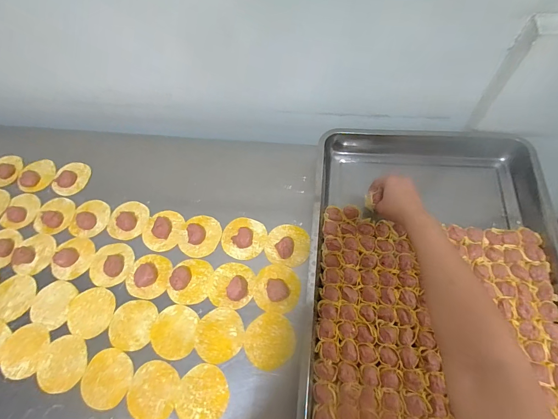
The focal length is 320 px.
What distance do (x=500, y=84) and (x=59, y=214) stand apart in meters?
0.85

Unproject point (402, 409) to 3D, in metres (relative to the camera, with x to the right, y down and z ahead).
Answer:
(0.167, 0.271, 0.437)

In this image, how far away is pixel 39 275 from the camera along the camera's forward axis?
0.60 metres

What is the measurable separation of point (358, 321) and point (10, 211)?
2.375 ft

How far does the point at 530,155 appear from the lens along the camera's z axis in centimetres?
58.0

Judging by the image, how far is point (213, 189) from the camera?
845 millimetres

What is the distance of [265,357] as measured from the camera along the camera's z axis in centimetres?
50.9

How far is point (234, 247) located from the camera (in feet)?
1.95

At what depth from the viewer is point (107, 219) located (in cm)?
64.3

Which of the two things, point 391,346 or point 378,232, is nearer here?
point 391,346

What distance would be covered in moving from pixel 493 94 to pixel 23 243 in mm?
908

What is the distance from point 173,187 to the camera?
32.25 inches

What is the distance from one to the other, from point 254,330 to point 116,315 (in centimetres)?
24.1

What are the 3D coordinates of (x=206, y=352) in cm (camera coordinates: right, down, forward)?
(-11.6, 23.1, 51.9)

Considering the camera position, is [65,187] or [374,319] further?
[65,187]

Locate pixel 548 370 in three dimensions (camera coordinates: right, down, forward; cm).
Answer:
(37.0, 22.1, 44.2)

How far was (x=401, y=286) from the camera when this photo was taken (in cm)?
51.4

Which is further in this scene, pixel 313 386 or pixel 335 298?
pixel 335 298

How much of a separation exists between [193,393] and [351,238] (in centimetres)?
35.1

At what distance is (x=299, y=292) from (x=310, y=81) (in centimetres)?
57.3

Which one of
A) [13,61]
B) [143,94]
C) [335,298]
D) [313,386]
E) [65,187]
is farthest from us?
[13,61]

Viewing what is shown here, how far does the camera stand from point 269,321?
20.95 inches

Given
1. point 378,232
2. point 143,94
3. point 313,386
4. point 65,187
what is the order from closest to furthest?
point 313,386, point 378,232, point 65,187, point 143,94
